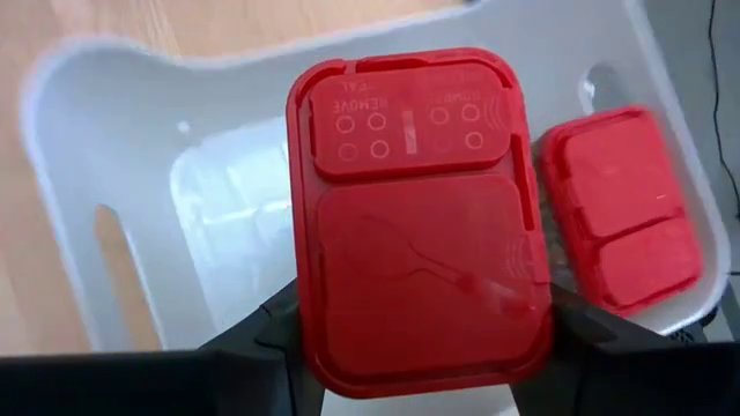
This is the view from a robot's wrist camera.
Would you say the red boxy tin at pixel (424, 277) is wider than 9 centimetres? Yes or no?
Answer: no
